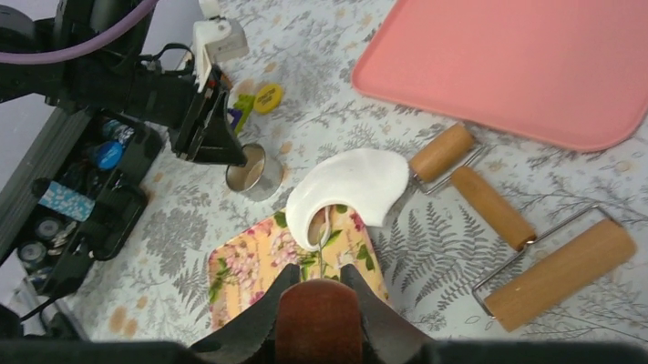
If the lens is focused on the yellow disc at (269, 95), should I tell the photographer to turn the focus nearer or farther to sharpen the wooden rolling pin at (601, 247)?
Answer: nearer
Which vertical edge of the frame is not the closest one to the tray at (548, 70), right or left?
Answer: left
If a line-scan sensor read this frame column by column starting from the left edge, which would it capture first, the wooden rolling pin at (601, 247) or the yellow disc at (269, 95)?
Answer: the yellow disc
